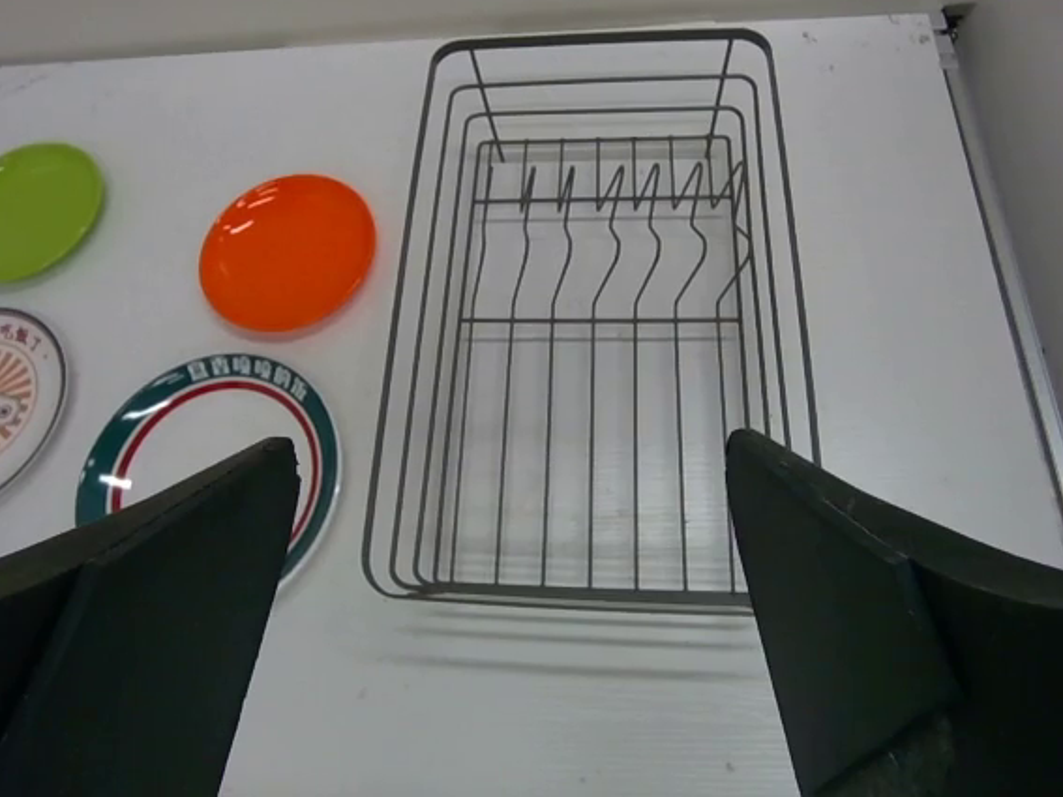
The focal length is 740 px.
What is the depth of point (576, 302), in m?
0.58
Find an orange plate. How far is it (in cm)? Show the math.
Location: (289, 252)
Edge pixels: (225, 316), (351, 190)
Size in the image = sqrt((351 - 225)^2 + (316 - 190)^2) = 178 px
Real size ≈ 14.8 cm
Distance from the camera = focal length * real size / size in the image = 740 * 14.8 / 178 = 61.5 cm
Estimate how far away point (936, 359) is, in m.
0.53
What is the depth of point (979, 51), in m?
0.67
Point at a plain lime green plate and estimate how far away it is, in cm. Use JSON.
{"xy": [21, 214], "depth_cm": 67.4}
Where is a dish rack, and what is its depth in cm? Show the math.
Location: (597, 317)
Edge pixels: (394, 307), (804, 325)
Size in the image = sqrt((804 - 394)^2 + (325 - 307)^2) = 410 px
Real size ≈ 31.8 cm
Distance from the camera = focal length * real size / size in the image = 740 * 31.8 / 410 = 57.4 cm
